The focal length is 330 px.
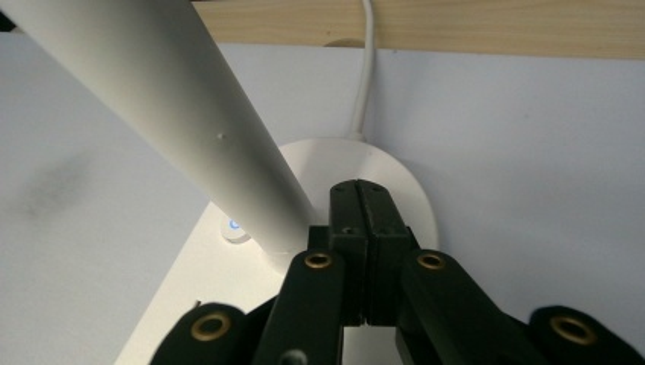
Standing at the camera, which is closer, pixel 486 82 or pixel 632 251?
pixel 632 251

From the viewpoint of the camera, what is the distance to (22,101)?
0.318m

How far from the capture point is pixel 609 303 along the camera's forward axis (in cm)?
11.9

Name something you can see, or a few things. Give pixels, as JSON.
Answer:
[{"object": "white cord", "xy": [368, 69]}, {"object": "small lit button", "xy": [236, 227]}]

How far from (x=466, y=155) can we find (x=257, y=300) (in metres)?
0.120

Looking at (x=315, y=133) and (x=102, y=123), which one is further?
(x=102, y=123)

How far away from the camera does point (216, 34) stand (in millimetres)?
305

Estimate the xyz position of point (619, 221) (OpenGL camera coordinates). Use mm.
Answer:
(119, -16, -131)

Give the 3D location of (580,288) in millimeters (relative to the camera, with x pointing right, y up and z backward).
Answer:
(97, -40, -123)

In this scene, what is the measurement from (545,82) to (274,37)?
203mm

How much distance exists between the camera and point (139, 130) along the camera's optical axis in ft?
0.200

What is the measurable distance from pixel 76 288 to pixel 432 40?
10.58 inches

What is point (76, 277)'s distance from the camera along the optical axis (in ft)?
0.619

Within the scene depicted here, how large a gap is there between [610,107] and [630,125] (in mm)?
12

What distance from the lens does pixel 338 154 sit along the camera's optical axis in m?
0.147

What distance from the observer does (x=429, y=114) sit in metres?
0.183

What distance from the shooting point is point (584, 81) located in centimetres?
16.7

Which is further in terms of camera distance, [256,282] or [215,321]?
[256,282]
